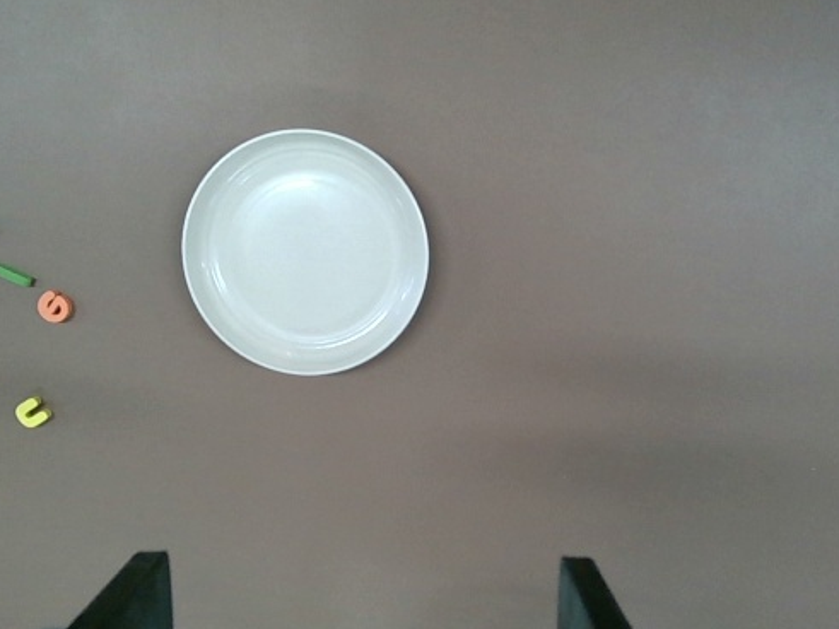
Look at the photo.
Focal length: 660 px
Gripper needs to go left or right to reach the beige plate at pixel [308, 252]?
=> Left.
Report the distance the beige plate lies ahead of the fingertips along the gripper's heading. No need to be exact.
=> 40cm.
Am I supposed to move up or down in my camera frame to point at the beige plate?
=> Up.
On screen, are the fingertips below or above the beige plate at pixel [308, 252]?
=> Below.
